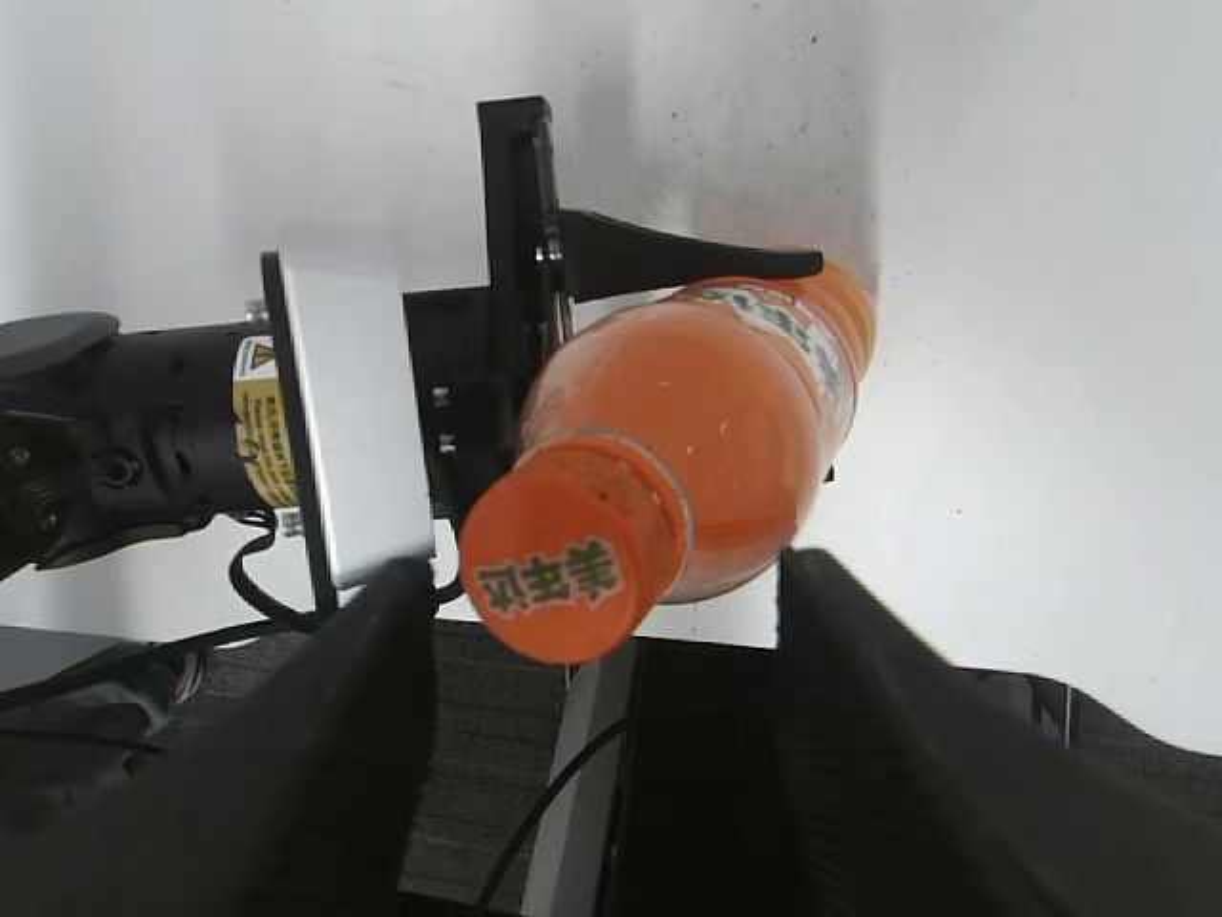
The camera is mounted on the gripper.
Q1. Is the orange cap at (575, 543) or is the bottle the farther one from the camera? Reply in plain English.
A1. Seen from the camera, of the orange cap at (575, 543) and the bottle the further one is the bottle.

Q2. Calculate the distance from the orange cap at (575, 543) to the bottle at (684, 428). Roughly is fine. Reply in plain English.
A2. The straight-line distance between the orange cap at (575, 543) and the bottle at (684, 428) is 34 mm.

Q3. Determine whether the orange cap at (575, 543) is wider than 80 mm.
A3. no

